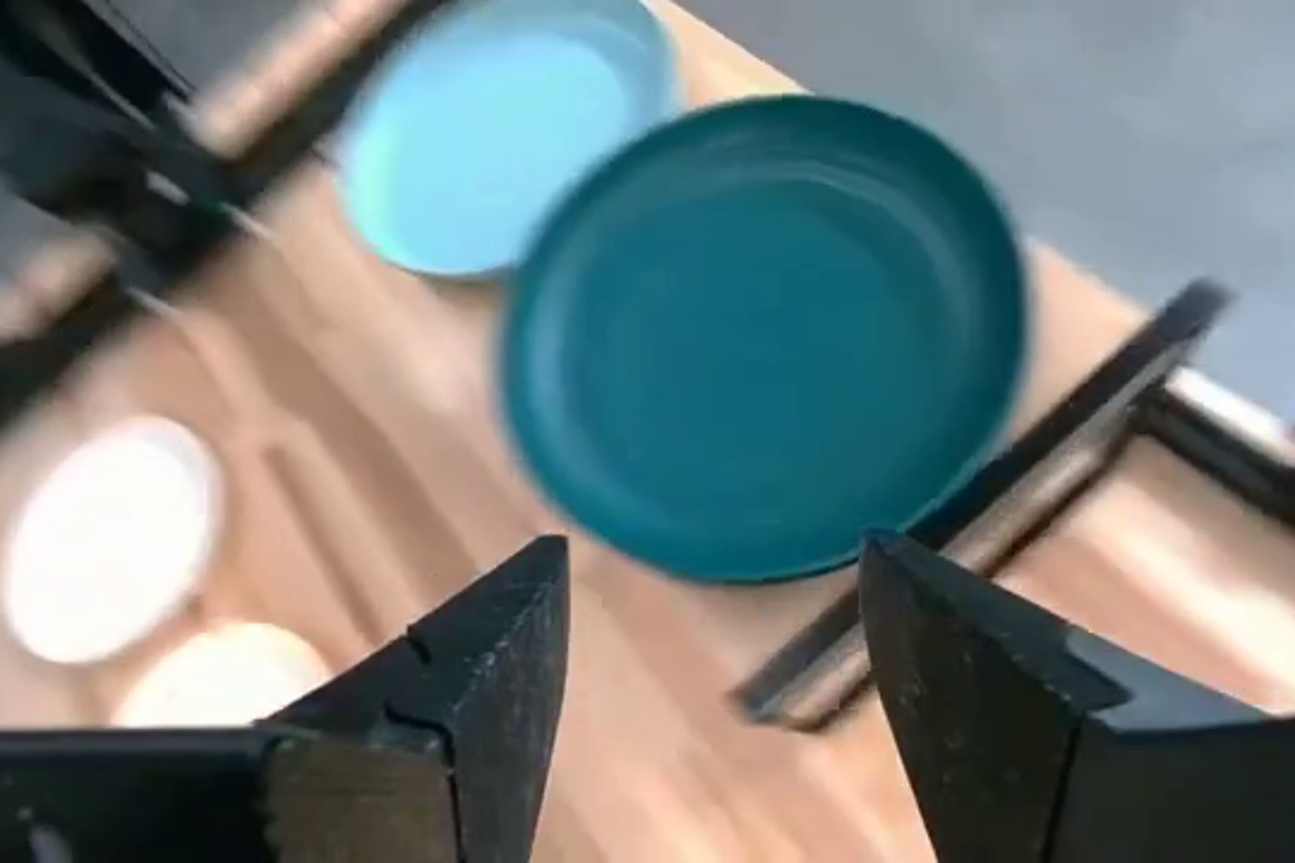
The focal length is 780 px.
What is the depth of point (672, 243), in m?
0.34
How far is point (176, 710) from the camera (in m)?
0.52
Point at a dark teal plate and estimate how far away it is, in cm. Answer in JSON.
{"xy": [761, 324], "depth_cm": 31.7}
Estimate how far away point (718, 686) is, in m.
0.42
